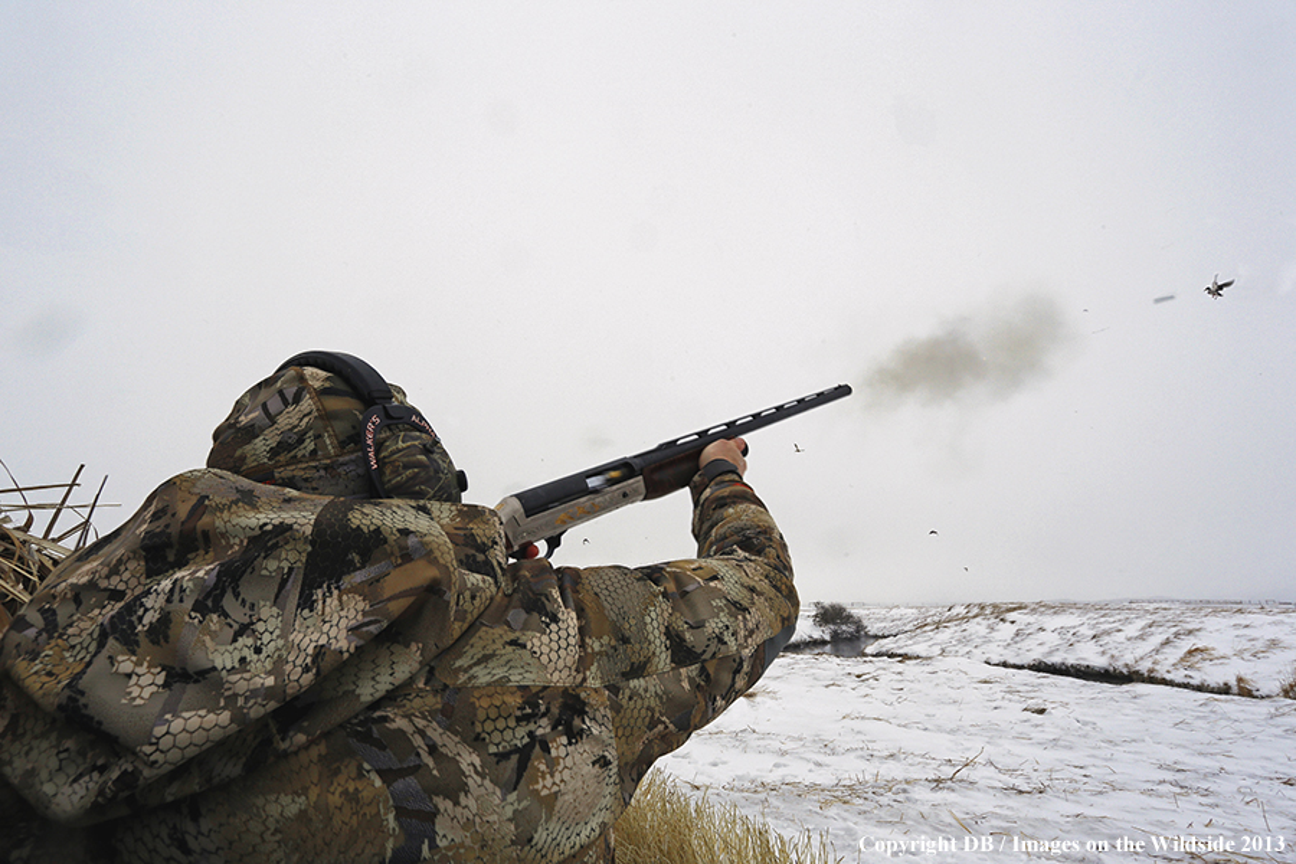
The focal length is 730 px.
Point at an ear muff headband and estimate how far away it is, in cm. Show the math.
Pixel: (375, 401)
Edge pixels: (321, 352), (461, 491)
Apparent size = √((461 - 321)² + (491 - 352)²) = 197 px
Real size ≈ 19.9 cm
Depth = focal length × real size / apparent size = 730 × 19.9 / 197 = 73.7 cm
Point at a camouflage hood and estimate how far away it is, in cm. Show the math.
Pixel: (326, 441)
Edge pixels: (225, 421), (455, 473)
Apparent size = √((455 - 225)² + (473 - 421)²) = 236 px
Real size ≈ 22.9 cm
Depth = focal length × real size / apparent size = 730 × 22.9 / 236 = 70.8 cm
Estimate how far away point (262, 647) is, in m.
0.490
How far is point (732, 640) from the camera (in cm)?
65.1
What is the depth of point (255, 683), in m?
0.479
